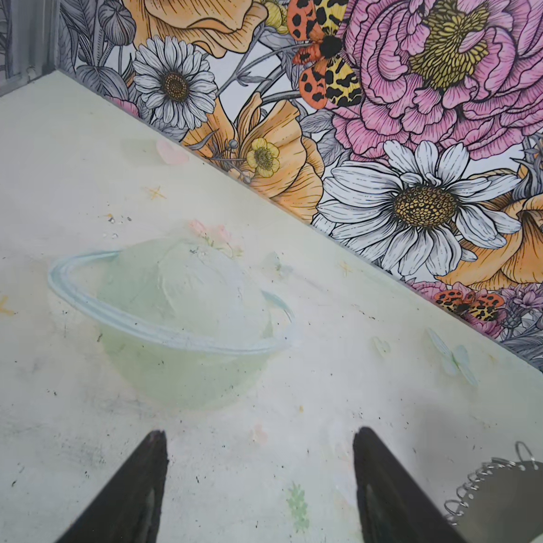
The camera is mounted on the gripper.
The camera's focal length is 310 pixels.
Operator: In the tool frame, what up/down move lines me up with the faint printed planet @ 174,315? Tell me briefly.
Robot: It's 0.101 meters down.
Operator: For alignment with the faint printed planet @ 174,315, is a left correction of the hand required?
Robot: Yes.
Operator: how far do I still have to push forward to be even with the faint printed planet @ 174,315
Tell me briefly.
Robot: Something like 0.215 meters.
